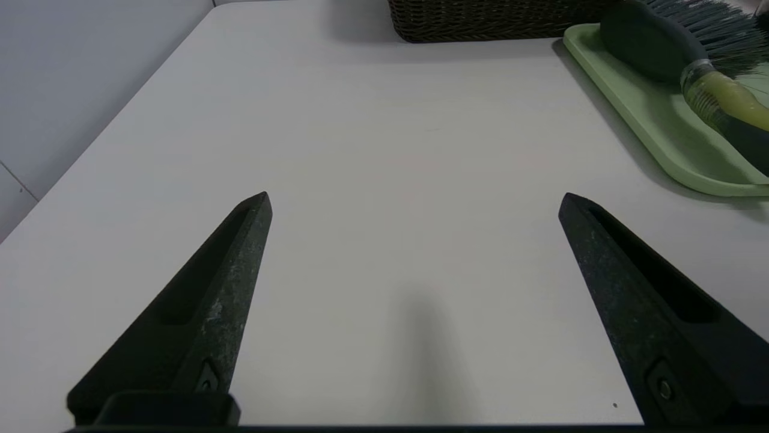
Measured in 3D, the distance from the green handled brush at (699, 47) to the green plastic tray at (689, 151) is 9.1 cm.
